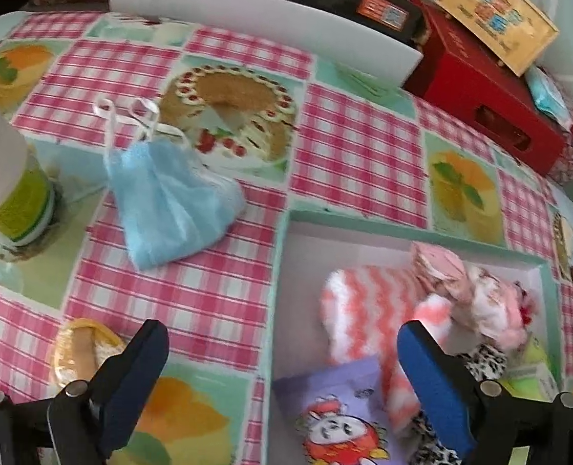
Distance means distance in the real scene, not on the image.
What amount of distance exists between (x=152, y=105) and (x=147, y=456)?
0.779ft

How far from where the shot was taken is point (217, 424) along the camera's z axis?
0.153 meters

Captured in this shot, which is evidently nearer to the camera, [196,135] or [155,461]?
[155,461]

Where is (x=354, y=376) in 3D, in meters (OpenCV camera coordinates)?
(0.035, 0.073, 0.145)

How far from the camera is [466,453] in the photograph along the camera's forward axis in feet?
0.173

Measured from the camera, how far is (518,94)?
378 mm

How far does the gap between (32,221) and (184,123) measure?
0.438 feet

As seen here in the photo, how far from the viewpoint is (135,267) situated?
0.576 ft

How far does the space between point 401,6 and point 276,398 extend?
408 mm

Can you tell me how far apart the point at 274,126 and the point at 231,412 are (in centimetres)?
20.9

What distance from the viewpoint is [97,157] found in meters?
0.195

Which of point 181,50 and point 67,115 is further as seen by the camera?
point 181,50

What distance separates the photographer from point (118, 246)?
17.7cm

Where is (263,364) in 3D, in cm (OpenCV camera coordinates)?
(-1.3, 7.8, 17.4)

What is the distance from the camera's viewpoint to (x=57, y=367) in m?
0.125

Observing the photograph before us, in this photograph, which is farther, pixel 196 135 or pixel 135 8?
pixel 135 8

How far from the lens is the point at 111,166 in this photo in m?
0.187

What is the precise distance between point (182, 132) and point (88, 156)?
74mm

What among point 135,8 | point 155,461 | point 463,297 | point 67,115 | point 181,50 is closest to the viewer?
point 155,461

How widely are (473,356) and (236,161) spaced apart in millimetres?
209

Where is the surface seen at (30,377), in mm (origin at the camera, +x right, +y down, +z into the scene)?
(-156, 88, 128)

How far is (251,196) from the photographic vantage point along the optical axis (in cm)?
21.5

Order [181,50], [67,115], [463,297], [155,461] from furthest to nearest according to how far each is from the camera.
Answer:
[181,50], [67,115], [463,297], [155,461]
